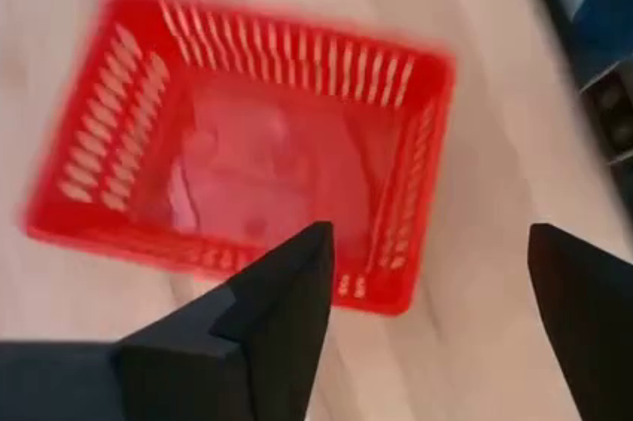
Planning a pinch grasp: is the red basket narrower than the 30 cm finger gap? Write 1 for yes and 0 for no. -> 1
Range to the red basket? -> about 25.6 cm
